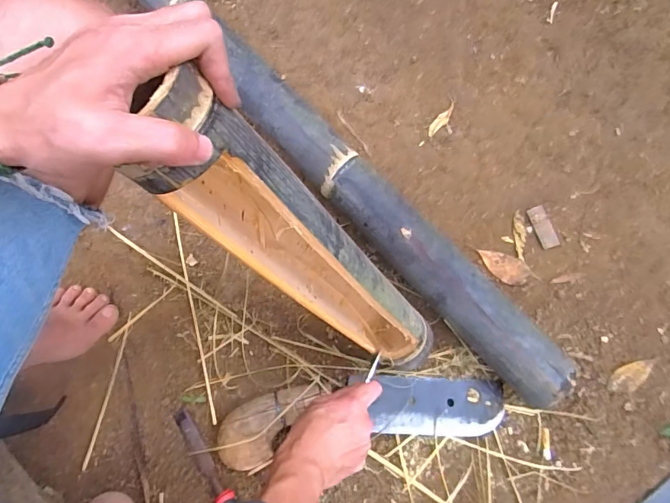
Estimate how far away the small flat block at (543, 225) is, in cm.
66.6
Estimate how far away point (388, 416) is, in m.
0.542
